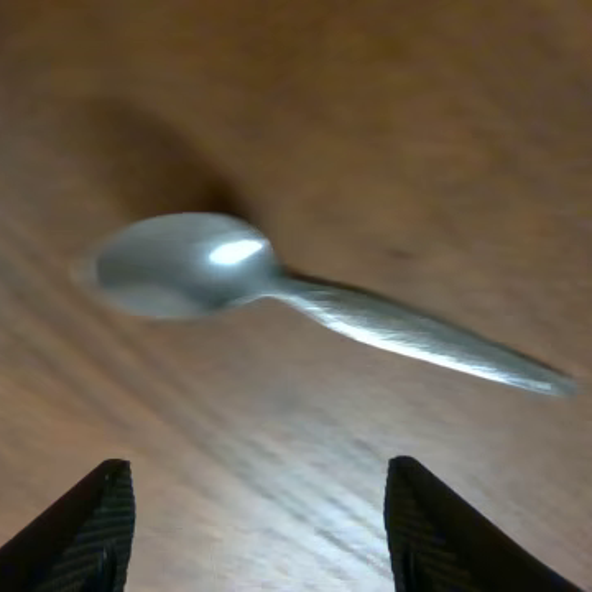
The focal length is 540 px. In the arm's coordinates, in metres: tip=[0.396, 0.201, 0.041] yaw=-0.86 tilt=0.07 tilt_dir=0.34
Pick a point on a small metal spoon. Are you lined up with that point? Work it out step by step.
Small metal spoon: pixel (186, 265)
Going straight down, the gripper lands at: (255, 351)
Error right in the image ≈ -0.016 m
Error up in the image ≈ 0.026 m
Image right, in the arm's axes = (cos(yaw), sin(yaw)) = (cos(-0.86), sin(-0.86)) = (0.652, -0.758)
Image up, in the arm's axes = (-sin(yaw), cos(yaw)) = (0.758, 0.652)
Move = error right × image right + error up × image up = -0.016 × (0.652, -0.758) + 0.026 × (0.758, 0.652) = (0.009, 0.029) m
New position = tip + move = (0.396, 0.201) + (0.009, 0.029) = (0.405, 0.230) m
Distance to move = √(0.009² + 0.029²) = 0.030 m
Lined up (within 0.02 m)? 0.030 ≥ 0.02, so no
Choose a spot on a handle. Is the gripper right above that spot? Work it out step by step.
Handle: pixel (354, 313)
Going straight down, the gripper lands at: (255, 351)
Error right in the image ≈ 0.025 m
Error up in the image ≈ 0.011 m
Image right, in the arm's axes = (cos(yaw), sin(yaw)) = (cos(-0.86), sin(-0.86)) = (0.652, -0.758)
Image up, in the arm's axes = (-sin(yaw), cos(yaw)) = (0.758, 0.652)
Move = error right × image right + error up × image up = 0.025 × (0.652, -0.758) + 0.011 × (0.758, 0.652) = (0.025, -0.012) m
New position = tip + move = (0.396, 0.201) + (0.025, -0.012) = (0.421, 0.189) m
Distance to move = √(0.025² + (-0.012)²) = 0.028 m
Lined up (within 0.02 m)? 0.028 ≥ 0.02, so no
